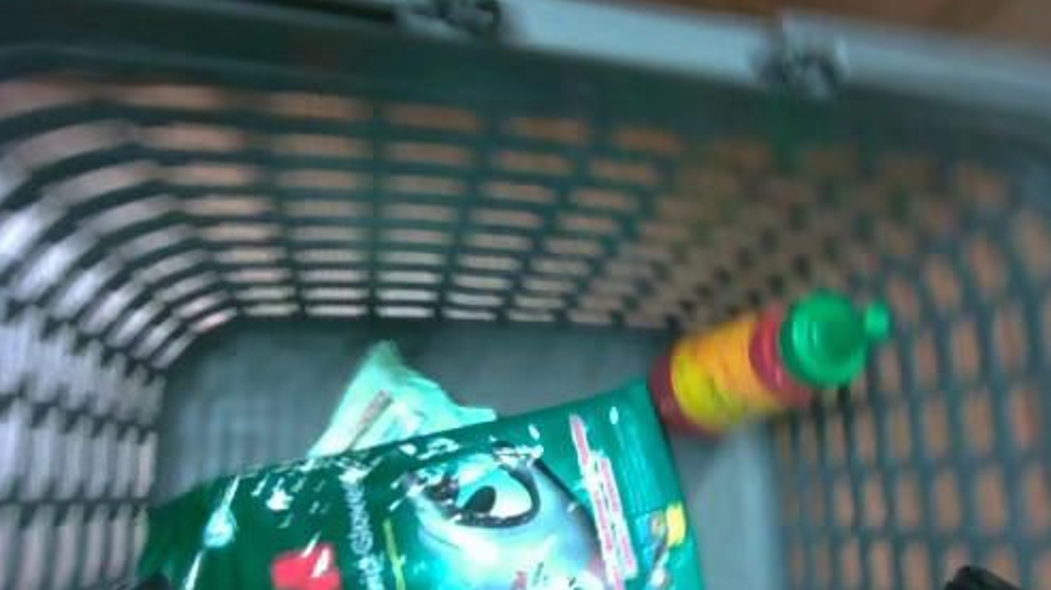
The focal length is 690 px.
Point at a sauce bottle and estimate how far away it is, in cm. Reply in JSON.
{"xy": [740, 371], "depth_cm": 34.8}
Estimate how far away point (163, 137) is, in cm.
20.9
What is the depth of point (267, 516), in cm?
33.8
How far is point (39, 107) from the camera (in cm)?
18.5
